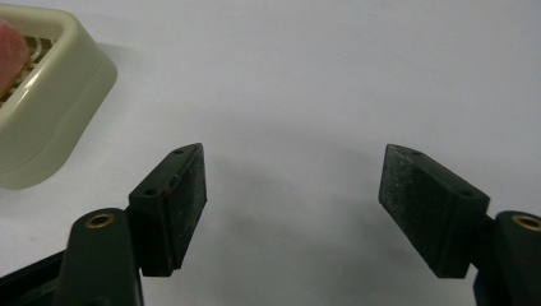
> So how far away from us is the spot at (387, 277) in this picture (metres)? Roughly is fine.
about 0.10 metres
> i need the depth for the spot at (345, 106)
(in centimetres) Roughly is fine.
about 14 centimetres
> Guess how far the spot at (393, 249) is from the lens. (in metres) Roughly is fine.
about 0.11 metres
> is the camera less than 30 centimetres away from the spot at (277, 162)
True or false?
true
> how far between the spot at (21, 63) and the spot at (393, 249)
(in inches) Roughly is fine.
about 8 inches
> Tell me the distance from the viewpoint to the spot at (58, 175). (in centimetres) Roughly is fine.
about 13 centimetres
